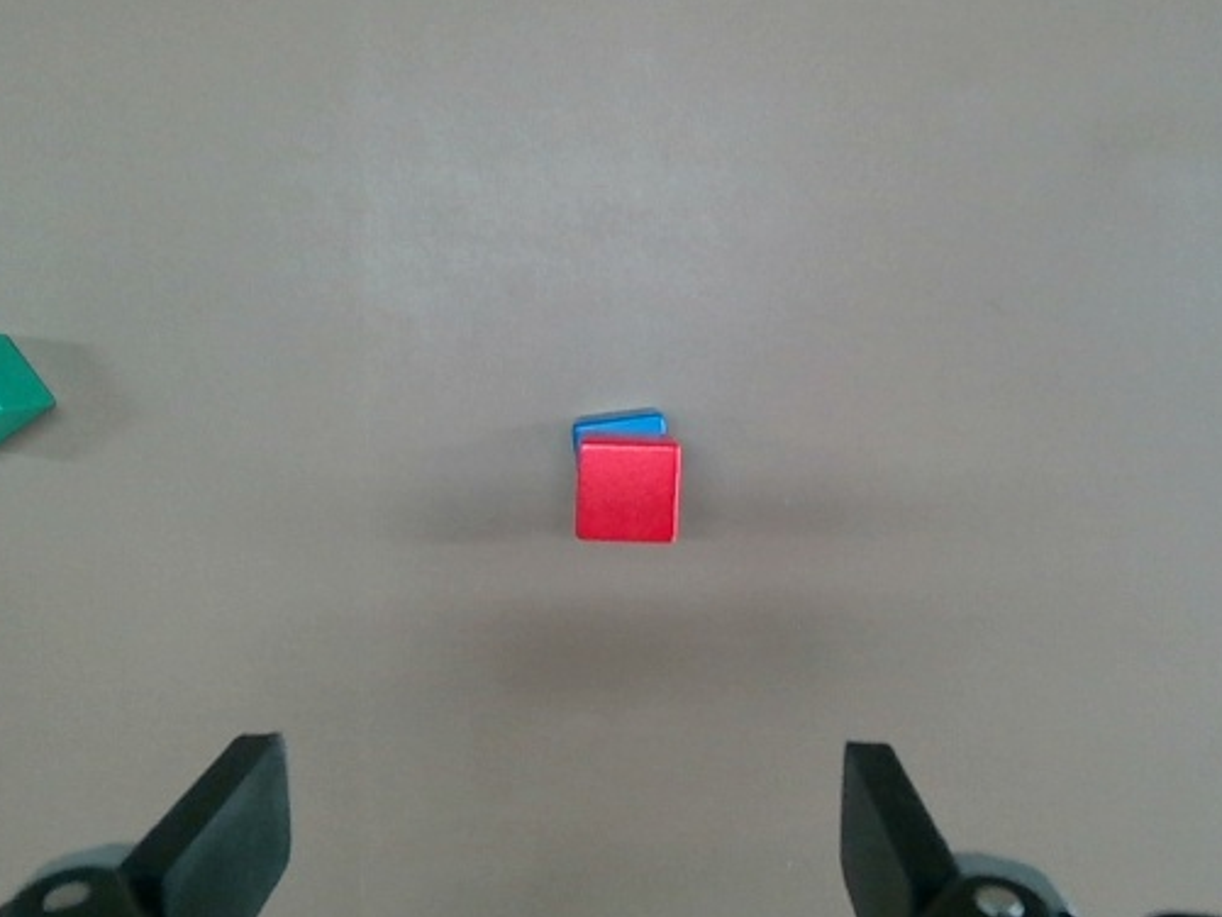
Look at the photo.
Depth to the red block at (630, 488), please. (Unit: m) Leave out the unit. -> 0.457
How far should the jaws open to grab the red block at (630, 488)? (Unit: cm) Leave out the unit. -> 4.9
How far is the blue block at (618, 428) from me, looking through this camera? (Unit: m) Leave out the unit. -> 0.498
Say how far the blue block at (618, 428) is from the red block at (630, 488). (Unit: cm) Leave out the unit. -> 5.1
